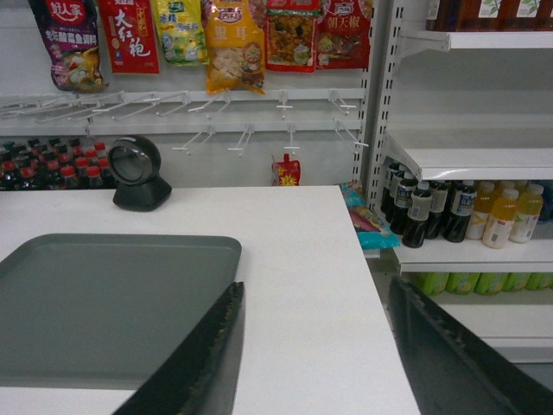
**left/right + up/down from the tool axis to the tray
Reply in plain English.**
Correction is 238 millimeters left and 253 millimeters down.

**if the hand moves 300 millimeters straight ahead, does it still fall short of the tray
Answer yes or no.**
no

